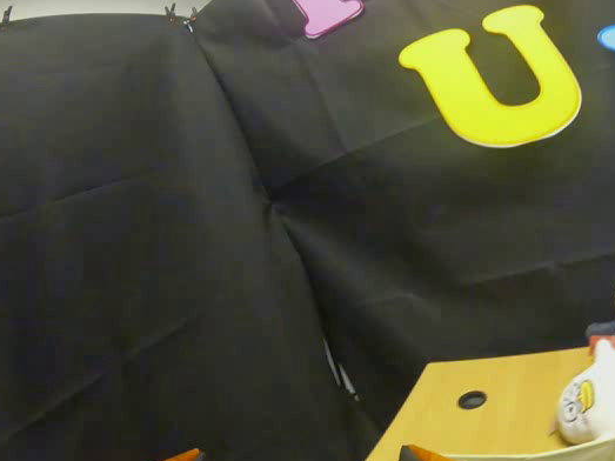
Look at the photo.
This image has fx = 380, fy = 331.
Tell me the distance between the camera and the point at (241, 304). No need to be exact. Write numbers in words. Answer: Eighty-six centimetres.
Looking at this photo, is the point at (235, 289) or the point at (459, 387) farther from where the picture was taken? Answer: The point at (235, 289).
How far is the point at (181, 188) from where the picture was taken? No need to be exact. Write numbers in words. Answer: Eighty-five centimetres.
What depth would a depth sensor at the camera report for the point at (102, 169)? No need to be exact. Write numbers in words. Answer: Seventy-four centimetres.
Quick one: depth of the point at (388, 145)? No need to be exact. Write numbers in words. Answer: Eighty-four centimetres.
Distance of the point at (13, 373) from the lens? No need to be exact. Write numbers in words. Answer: Forty-nine centimetres.
